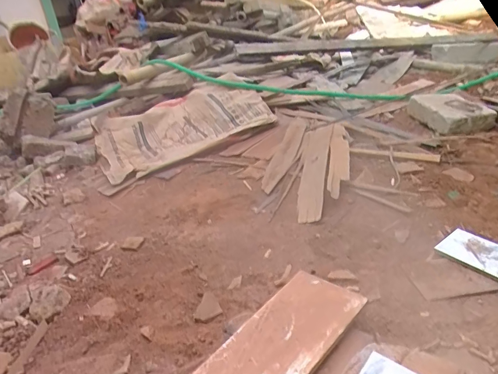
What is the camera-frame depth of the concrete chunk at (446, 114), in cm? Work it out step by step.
Edge pixels: (409, 114), (497, 112)
Real size across the line of sight: about 31.3 cm
Size in the image = sqrt((497 - 409)^2 + (114 - 112)^2) = 88 px
Focal length: about 380 px
Depth = focal length * real size / size in the image = 380 * 31.3 / 88 = 135.2 cm
